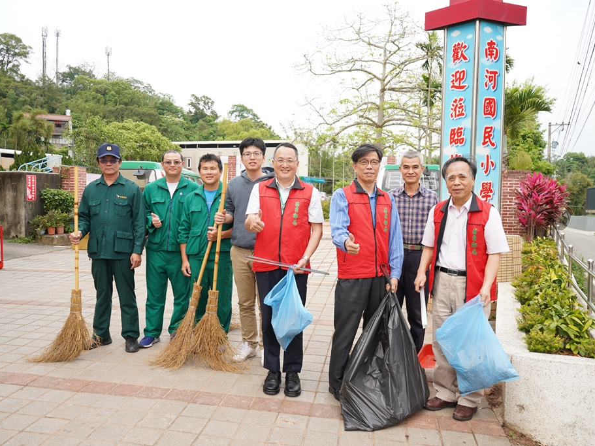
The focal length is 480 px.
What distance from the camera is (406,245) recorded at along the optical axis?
13.4 ft

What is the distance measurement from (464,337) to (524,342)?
526 millimetres

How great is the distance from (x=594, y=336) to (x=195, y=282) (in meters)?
3.12

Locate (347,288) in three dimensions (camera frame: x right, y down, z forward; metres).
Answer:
(0.35, 0.46, 3.35)

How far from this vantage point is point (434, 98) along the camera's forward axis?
1638 cm

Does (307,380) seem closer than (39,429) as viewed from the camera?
No

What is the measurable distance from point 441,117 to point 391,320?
3.41m

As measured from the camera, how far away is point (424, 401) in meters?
3.17

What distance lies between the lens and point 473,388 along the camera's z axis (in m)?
2.98

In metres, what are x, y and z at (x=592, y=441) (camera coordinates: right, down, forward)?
(1.67, 1.24, 2.72)

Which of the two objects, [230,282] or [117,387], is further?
[230,282]

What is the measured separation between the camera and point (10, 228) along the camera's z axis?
1246cm

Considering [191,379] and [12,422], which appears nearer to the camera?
[12,422]

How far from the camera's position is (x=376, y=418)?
3025 mm

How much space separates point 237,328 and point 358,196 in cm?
246

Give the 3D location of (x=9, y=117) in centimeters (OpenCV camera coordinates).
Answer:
(-2605, -951, 4271)

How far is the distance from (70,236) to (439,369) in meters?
3.23

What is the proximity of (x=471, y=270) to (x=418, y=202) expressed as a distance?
110 centimetres

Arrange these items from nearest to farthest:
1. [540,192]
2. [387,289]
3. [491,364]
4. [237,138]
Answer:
[491,364] → [387,289] → [540,192] → [237,138]

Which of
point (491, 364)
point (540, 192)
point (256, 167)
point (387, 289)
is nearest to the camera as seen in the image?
point (491, 364)

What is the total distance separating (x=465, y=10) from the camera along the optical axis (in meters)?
5.48

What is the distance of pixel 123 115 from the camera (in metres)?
50.0

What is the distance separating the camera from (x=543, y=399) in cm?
282
